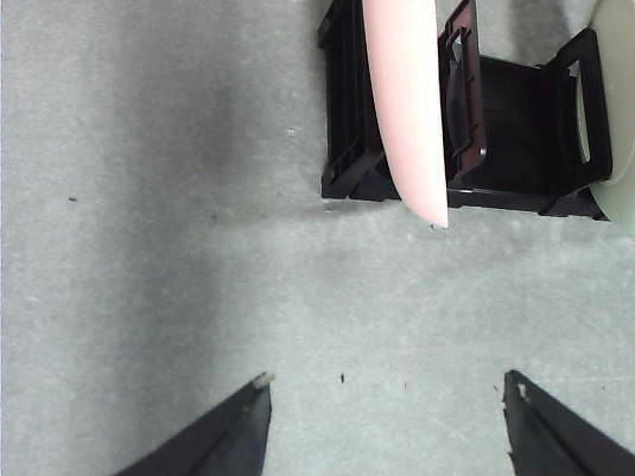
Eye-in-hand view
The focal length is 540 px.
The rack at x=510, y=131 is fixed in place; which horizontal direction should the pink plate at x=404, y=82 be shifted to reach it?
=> right
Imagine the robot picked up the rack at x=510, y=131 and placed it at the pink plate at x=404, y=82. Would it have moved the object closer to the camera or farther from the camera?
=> closer
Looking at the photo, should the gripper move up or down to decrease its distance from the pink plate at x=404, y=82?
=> up
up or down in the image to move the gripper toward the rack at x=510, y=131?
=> up
